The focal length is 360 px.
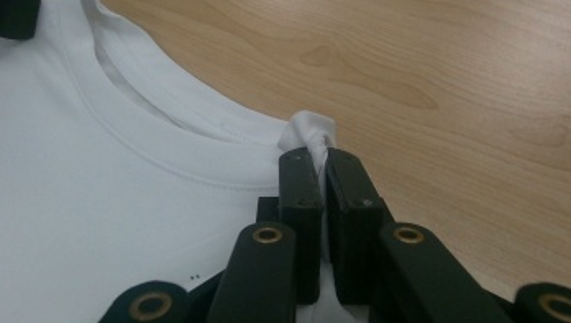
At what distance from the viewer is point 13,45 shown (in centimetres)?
17.2

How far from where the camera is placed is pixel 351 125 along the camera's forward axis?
0.484ft

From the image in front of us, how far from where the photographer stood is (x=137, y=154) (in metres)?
0.128

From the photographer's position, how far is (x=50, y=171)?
0.126 metres

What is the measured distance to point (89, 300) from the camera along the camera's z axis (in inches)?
3.67

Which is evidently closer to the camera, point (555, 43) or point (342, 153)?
point (342, 153)

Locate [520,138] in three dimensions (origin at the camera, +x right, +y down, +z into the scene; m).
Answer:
(0.092, -0.009, 0.138)

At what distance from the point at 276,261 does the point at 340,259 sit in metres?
0.020

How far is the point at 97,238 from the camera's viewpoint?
0.104 meters

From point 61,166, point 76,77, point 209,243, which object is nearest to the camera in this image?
point 209,243

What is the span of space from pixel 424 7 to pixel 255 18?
0.282ft

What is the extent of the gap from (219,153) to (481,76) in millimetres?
118

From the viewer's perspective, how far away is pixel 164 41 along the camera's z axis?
18.2 cm

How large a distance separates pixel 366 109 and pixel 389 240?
9.0 cm

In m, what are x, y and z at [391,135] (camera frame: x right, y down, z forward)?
(0.043, -0.011, 0.144)

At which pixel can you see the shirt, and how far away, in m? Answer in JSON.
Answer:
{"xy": [310, 135], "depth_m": 0.116}

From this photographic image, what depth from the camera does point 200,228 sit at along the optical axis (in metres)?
0.103

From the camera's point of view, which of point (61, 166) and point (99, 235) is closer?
point (99, 235)
